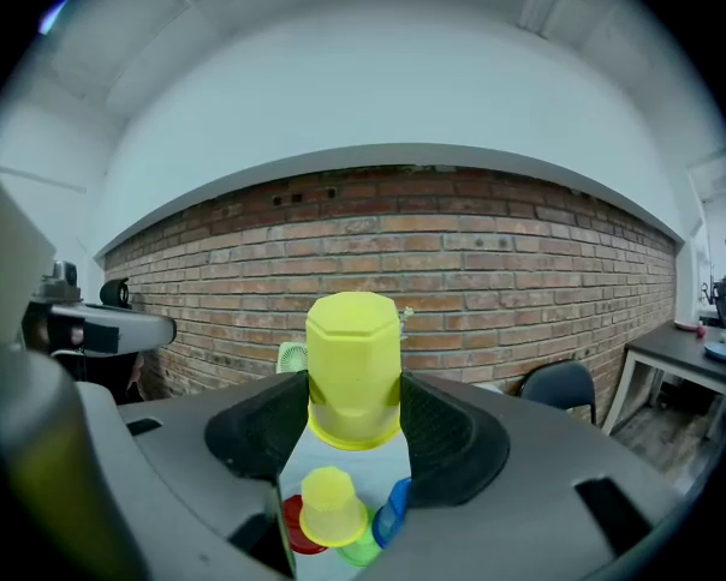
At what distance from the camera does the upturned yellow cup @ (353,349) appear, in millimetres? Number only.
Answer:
82
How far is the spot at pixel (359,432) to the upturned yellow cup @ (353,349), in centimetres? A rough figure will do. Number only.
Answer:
5
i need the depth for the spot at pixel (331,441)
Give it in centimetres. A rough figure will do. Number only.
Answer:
9
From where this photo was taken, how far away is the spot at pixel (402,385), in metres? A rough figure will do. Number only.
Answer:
0.09
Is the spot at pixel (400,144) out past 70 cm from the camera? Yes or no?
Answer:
No.
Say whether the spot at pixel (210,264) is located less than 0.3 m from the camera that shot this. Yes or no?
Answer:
No.
